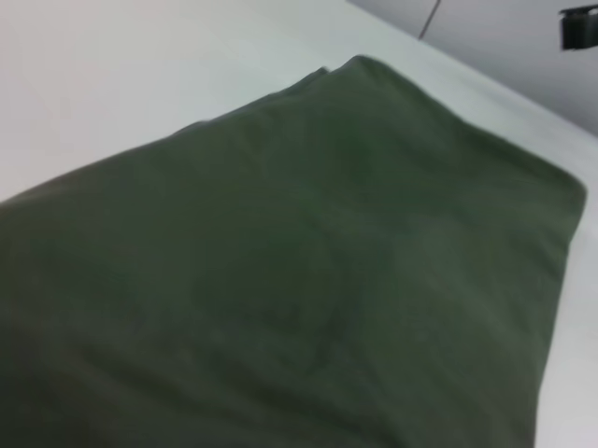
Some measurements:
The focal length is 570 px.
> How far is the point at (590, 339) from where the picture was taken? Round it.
The point at (590, 339) has a depth from the camera of 34 centimeters.
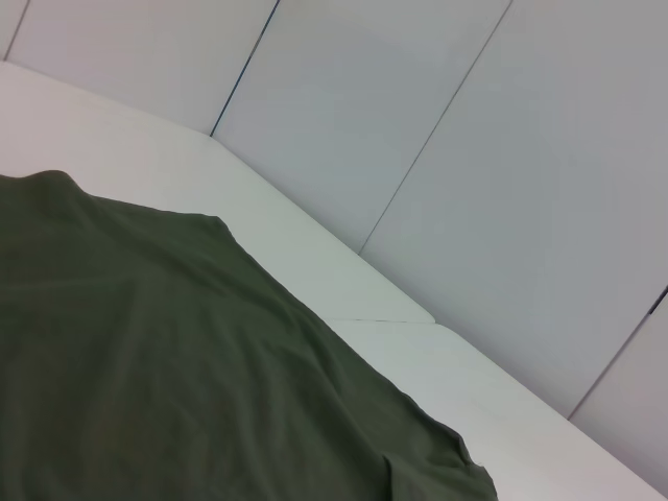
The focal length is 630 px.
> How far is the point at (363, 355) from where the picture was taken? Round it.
The point at (363, 355) has a depth from the camera of 62 centimeters.
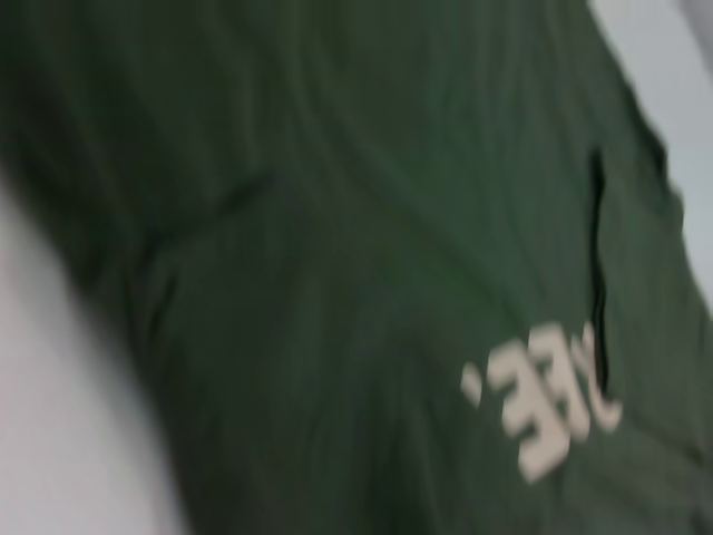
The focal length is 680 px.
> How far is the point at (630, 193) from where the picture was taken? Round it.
The point at (630, 193) has a depth from the camera of 48 centimeters.
